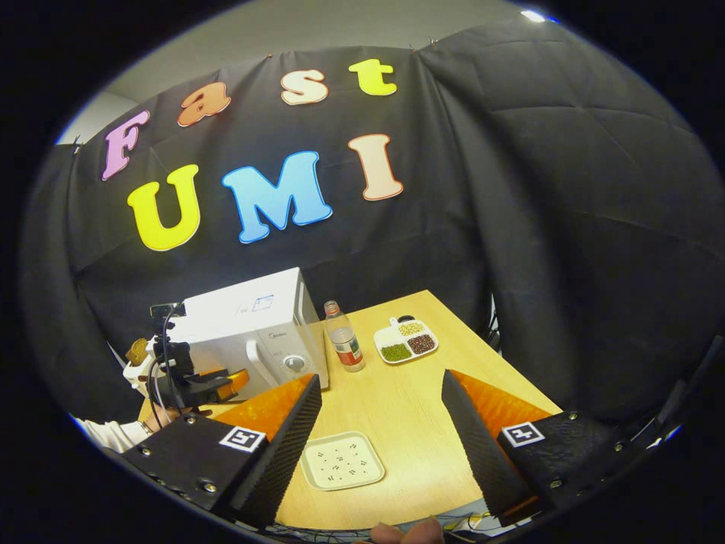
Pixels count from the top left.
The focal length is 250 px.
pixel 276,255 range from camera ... 79.0 cm
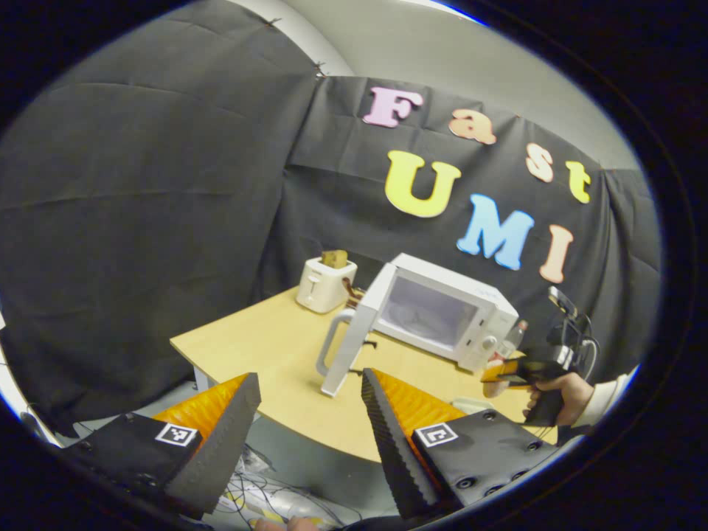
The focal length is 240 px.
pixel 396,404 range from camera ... 9.8 cm
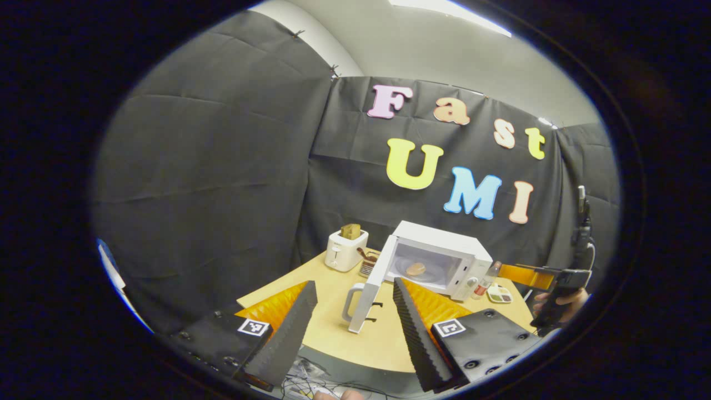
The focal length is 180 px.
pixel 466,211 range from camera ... 100.3 cm
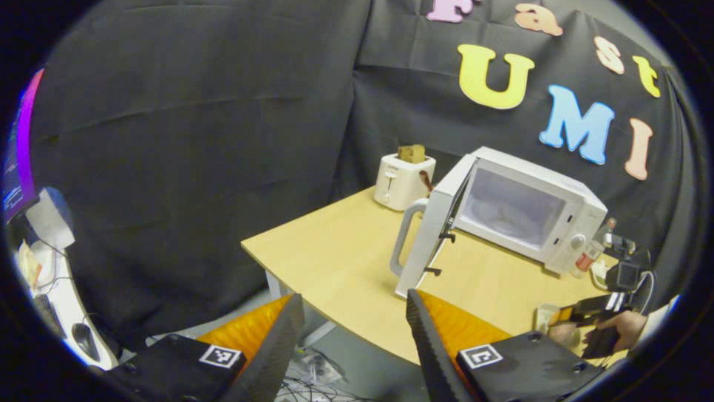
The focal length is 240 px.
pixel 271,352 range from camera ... 7.9 cm
